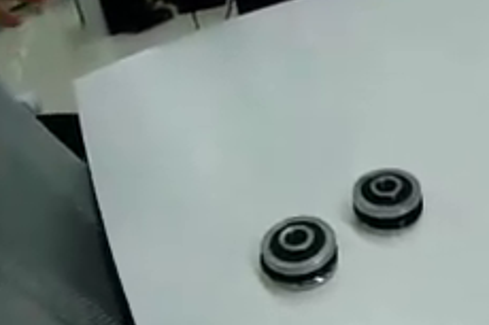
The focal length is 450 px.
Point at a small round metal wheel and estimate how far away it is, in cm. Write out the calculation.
Location: (298, 253)
Edges: (262, 251), (336, 251)
Size in the image = 336 - 262 = 74 px
True size ≈ 4.1 cm
Distance = focal length * true size / size in the image = 450 * 4.1 / 74 = 24.9 cm
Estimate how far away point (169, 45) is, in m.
0.655
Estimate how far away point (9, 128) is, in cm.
30.3
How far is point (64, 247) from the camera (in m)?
0.282
